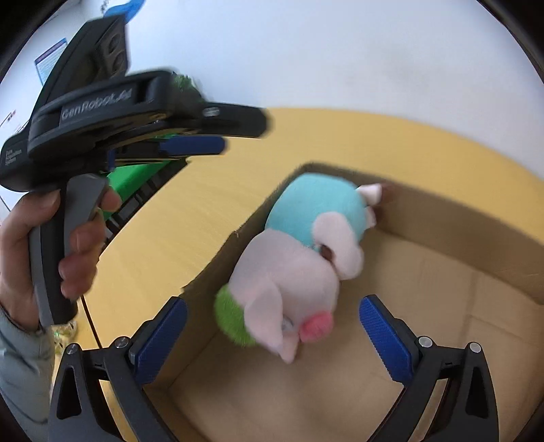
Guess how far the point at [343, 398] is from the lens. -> Maybe 12.1 cm.
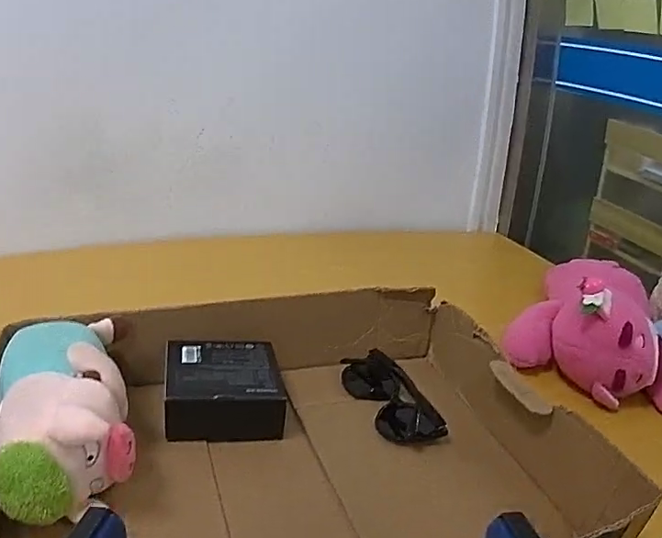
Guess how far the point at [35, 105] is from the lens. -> Maybe 77.4 cm.
